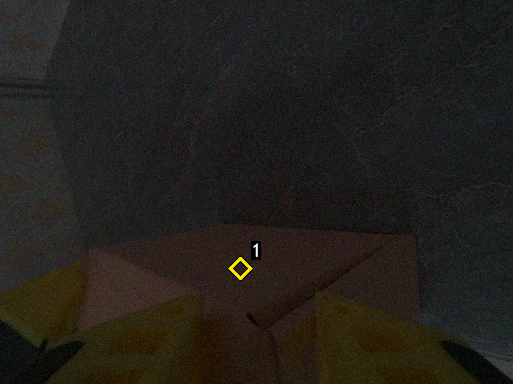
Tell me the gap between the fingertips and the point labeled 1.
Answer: 3.0 cm
